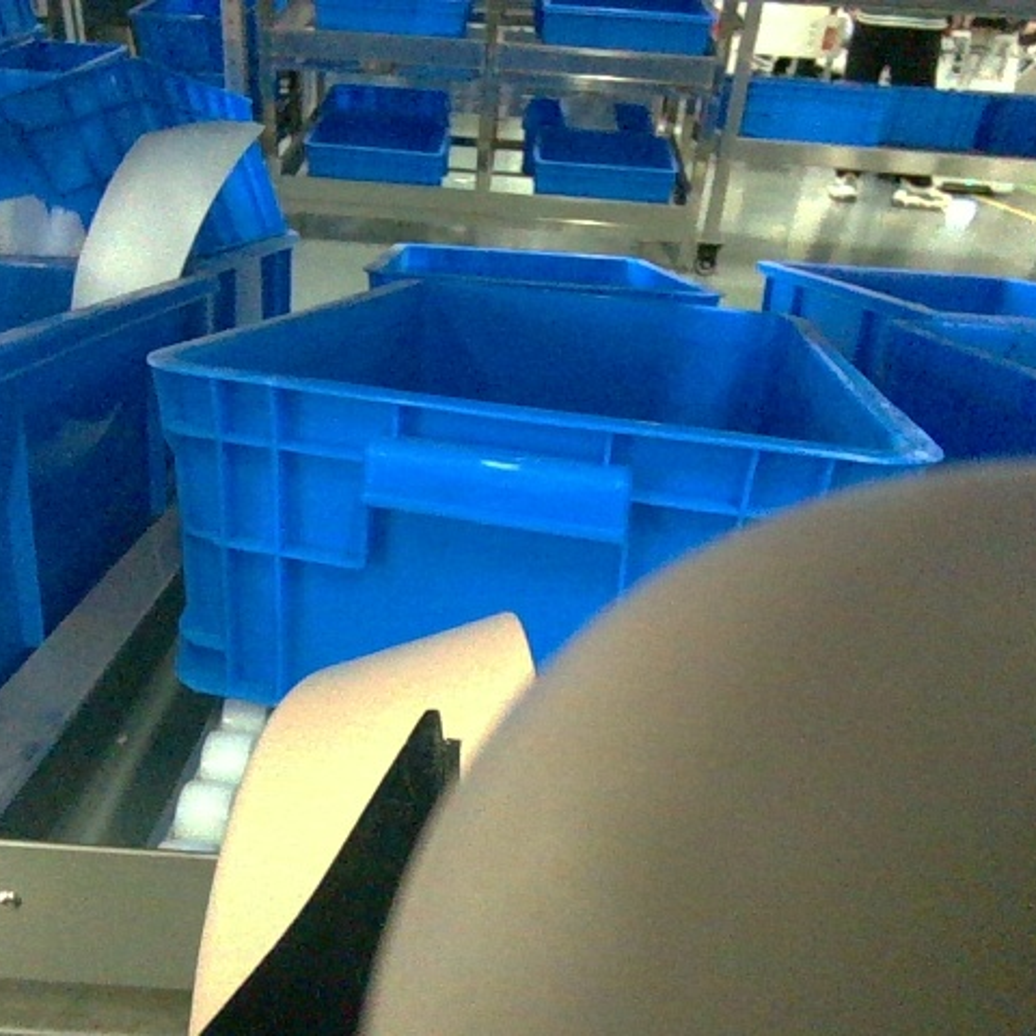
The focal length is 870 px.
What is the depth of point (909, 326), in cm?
66.1
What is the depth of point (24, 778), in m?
0.33
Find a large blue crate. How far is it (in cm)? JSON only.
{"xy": [421, 458], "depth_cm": 32.9}
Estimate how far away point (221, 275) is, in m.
0.78
